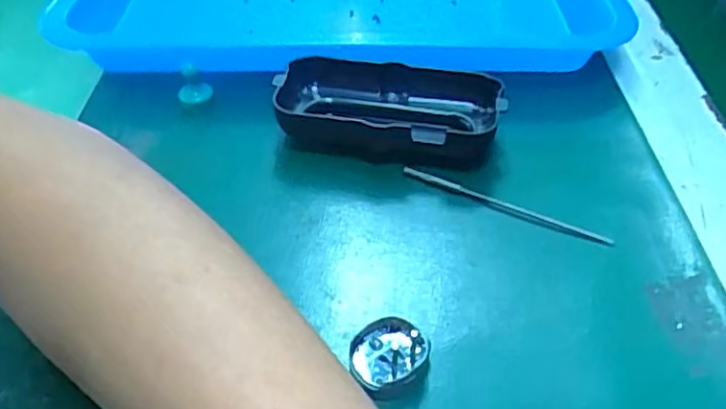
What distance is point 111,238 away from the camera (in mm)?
189

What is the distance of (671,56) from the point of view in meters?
0.385

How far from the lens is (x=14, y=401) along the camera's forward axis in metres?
0.222

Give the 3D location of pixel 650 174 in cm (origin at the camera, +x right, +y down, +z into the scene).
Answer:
(13.5, -1.4, 30.1)

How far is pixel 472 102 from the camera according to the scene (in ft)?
1.073

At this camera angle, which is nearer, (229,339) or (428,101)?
(229,339)

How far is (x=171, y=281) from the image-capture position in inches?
7.08

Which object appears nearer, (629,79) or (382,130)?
(382,130)

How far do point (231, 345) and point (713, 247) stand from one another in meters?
0.213

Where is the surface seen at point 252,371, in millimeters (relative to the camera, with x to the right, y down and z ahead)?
(-29, 43, 166)

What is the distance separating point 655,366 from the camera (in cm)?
23.1

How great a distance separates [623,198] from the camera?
0.960 feet

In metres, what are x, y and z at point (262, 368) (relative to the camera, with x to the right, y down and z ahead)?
(-0.026, 0.043, 0.168)

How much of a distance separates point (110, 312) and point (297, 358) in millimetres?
55

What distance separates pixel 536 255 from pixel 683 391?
0.074m

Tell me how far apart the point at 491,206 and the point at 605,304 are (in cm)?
6.7

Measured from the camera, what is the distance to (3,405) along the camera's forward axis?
0.222 metres

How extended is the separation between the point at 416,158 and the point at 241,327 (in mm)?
157

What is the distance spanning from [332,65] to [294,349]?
20.1 centimetres

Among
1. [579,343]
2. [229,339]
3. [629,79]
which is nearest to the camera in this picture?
[229,339]

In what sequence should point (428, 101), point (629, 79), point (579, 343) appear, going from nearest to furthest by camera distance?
point (579, 343), point (428, 101), point (629, 79)

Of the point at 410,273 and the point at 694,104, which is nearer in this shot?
the point at 410,273

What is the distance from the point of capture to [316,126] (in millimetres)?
306
